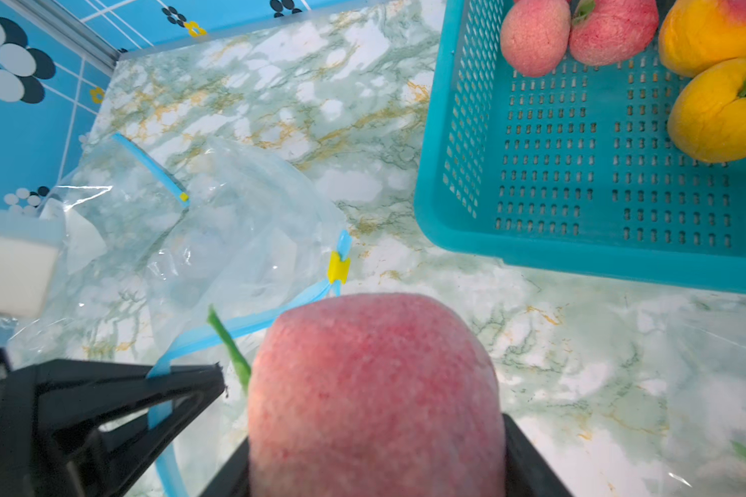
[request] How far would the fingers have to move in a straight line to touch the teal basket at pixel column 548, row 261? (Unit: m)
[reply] The distance separating the teal basket from the fingertips is 0.148 meters.
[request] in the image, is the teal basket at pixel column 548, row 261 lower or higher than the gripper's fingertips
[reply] The teal basket at pixel column 548, row 261 is higher in the image.
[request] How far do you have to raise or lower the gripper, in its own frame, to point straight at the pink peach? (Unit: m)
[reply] Aligning the fingers with the pink peach, as seen in the wrist camera, takes a vertical move of 0.032 meters up.
